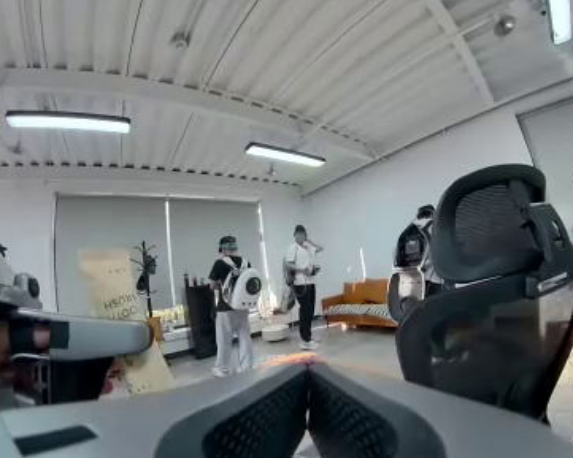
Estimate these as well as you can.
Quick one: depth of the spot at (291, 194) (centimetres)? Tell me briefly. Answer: Relative to the camera, the spot at (291, 194) sits at a depth of 483.8 cm.
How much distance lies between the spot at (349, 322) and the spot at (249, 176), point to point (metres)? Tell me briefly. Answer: Straight-line distance, the spot at (349, 322) to the spot at (249, 176): 3.092 m.
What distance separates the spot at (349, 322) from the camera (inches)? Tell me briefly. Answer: The distance from the camera to the spot at (349, 322) is 140.1 in.
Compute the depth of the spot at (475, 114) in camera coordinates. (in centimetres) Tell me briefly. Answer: The depth of the spot at (475, 114) is 239.5 cm.
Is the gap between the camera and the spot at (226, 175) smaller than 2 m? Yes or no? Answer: no
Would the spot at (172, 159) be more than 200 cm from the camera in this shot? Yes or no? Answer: yes
